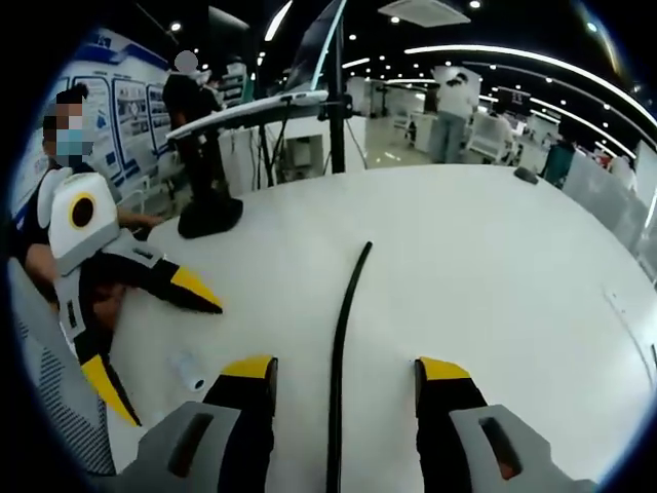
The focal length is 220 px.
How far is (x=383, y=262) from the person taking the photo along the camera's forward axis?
19.5 cm

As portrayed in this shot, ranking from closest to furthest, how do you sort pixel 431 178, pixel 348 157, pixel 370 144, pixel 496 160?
pixel 431 178 → pixel 348 157 → pixel 496 160 → pixel 370 144

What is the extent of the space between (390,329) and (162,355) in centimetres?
17.8

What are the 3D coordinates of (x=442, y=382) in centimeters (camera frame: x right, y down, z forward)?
(4.4, 5.3, 7.0)

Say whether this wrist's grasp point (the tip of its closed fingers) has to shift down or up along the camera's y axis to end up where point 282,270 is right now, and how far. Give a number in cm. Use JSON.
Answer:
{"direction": "up", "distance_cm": 4.7}

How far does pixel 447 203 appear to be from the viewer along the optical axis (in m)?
0.29

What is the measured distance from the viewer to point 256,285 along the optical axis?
0.580ft

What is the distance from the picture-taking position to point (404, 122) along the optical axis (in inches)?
152.76

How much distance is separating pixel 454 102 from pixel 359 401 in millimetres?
3470

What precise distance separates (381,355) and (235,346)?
0.10 metres

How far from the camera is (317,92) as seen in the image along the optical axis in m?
0.26

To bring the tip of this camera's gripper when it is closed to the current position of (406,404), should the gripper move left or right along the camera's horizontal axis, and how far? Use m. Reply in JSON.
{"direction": "right", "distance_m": 0.036}

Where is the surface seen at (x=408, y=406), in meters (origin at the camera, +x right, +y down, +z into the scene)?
(0.041, 0.088, 0.098)

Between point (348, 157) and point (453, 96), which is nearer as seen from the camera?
point (348, 157)

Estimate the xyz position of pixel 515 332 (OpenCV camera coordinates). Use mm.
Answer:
(146, 64, 123)

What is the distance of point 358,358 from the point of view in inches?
4.95

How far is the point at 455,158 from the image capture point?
2.66 metres

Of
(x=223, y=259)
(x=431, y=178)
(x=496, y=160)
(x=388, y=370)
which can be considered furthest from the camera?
(x=496, y=160)

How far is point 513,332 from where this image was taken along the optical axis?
12.4 cm

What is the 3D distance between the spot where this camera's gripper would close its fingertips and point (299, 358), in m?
0.03

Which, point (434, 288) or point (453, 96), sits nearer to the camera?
point (434, 288)

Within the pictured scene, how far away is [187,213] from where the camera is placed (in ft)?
0.80

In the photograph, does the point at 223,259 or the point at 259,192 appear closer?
the point at 223,259

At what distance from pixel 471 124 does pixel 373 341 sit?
130.79 inches

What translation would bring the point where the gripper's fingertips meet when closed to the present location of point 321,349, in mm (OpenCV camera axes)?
(-14, 0, 6)

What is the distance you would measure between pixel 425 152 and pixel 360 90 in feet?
8.05

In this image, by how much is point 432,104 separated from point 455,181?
478.1 centimetres
